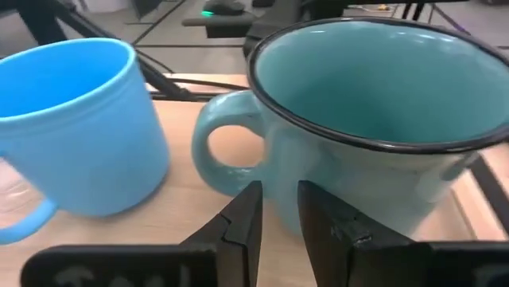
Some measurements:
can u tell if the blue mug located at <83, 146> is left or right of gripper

Left.

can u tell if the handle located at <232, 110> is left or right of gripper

Left.

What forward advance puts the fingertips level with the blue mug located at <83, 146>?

1.9 cm.

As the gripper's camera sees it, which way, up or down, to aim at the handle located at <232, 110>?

Up.

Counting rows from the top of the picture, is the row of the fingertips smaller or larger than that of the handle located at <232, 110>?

Larger.

